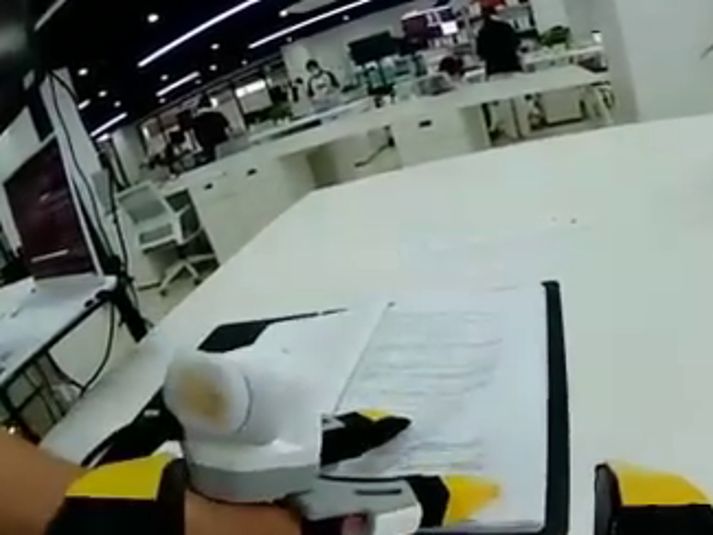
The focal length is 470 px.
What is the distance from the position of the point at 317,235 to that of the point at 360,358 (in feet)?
1.683

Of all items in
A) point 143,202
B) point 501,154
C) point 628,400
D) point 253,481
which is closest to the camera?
point 253,481

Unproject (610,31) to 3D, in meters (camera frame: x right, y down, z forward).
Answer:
(1.574, -1.492, 2.316)

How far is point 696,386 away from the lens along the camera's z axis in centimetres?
27.6

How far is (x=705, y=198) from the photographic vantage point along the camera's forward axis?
528 millimetres

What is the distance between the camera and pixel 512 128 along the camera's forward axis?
4.472m

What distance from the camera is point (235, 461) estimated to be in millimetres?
195

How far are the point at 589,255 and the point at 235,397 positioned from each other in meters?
0.472

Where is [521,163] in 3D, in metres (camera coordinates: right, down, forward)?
(0.365, -0.233, 0.969)

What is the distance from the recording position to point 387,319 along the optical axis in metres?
0.524

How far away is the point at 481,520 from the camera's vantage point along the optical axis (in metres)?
0.249

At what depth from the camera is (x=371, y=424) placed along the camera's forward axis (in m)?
0.327

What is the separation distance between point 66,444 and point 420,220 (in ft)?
2.241

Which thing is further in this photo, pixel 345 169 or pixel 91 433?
pixel 345 169

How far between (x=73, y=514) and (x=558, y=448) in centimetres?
29.5

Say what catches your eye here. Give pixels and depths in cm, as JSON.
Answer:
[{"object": "folder", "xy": [474, 380], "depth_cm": 37.6}]

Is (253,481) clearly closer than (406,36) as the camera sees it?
Yes

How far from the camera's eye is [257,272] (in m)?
0.861
